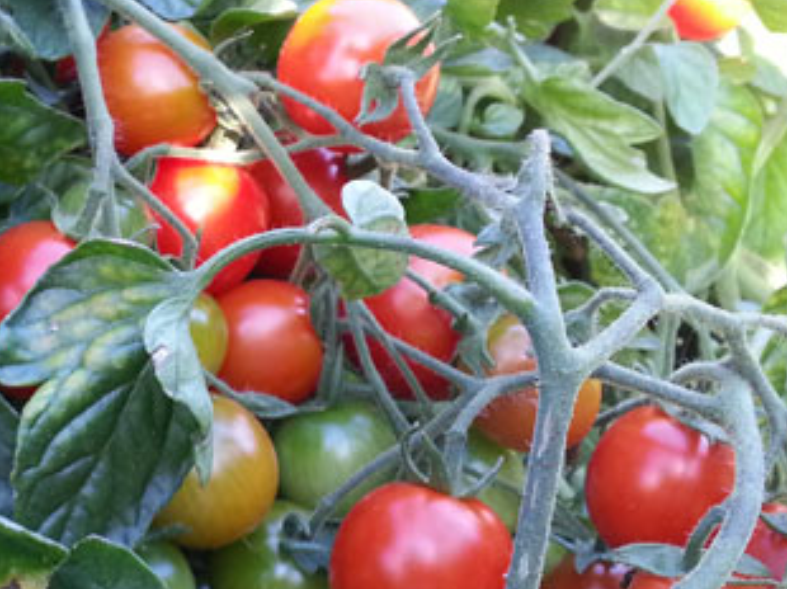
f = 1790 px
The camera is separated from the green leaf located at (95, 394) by 11.4 inches.
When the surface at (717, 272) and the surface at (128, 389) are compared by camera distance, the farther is the surface at (717, 272).
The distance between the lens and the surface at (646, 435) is 12.6 inches.
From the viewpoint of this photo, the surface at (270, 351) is 13.3 inches away.
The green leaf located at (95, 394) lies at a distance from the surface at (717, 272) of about 7.6 inches.
